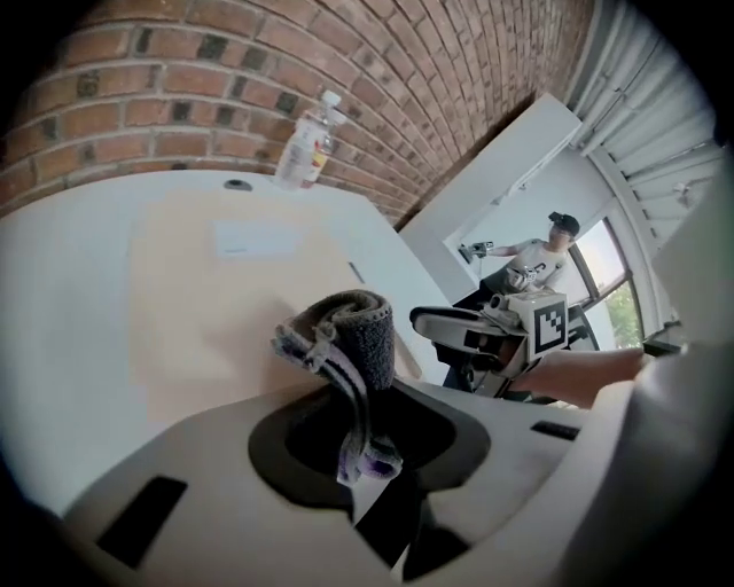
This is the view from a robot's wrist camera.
straight-line distance pixel 337,157 to the cloth at 349,333: 56.5 centimetres
the cloth at 349,333 depth from viewpoint: 7.5 centimetres
depth of pixel 399,280: 42.7 centimetres
camera depth of pixel 275,245: 25.7 centimetres
pixel 421,204 / pixel 349,224 distance: 91.7 centimetres
pixel 421,204 z distance from camera: 110.5 centimetres
